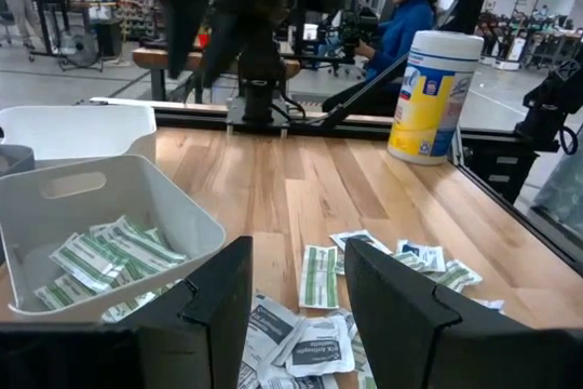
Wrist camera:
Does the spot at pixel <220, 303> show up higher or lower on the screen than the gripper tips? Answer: The spot at pixel <220, 303> is lower in the photo.
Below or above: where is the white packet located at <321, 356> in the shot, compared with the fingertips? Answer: The white packet located at <321, 356> appears below the fingertips in the shot.
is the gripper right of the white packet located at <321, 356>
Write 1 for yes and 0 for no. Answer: 0
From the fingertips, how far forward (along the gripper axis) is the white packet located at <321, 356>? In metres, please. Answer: Roughly 0.11 metres ahead of the tips.
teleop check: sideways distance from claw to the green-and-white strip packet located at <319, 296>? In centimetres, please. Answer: Roughly 3 centimetres right.
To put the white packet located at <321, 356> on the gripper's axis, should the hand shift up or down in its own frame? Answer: To aim directly at the white packet located at <321, 356>, the end effector must shift, in its own frame, down.
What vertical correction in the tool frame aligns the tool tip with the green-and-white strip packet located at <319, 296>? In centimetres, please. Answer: The up/down offset of the green-and-white strip packet located at <319, 296> from the tool axis, in the end effector's frame, is 14 centimetres down.
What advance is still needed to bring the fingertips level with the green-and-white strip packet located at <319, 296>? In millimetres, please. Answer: The green-and-white strip packet located at <319, 296> is 176 millimetres ahead.
